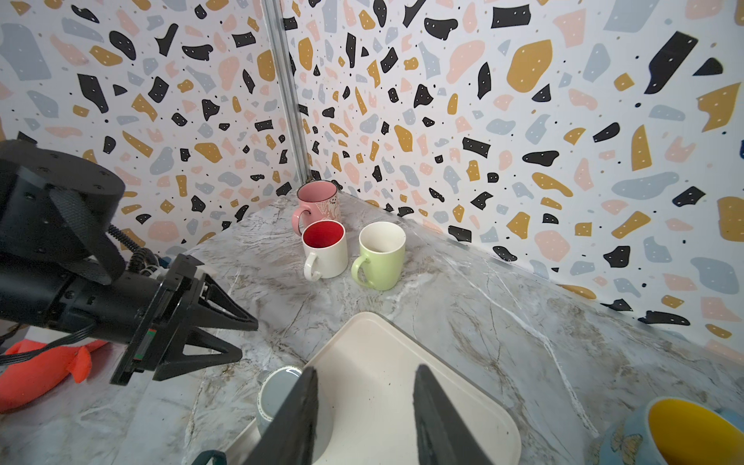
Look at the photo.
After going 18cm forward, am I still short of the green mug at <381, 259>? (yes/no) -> yes
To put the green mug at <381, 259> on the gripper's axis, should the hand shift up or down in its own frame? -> down
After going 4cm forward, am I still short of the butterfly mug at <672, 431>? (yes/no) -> yes
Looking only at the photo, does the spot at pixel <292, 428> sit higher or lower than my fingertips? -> lower
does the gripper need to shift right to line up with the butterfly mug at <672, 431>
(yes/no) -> yes
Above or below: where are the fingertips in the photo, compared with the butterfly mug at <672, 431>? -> above
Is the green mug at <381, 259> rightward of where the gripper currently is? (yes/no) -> yes
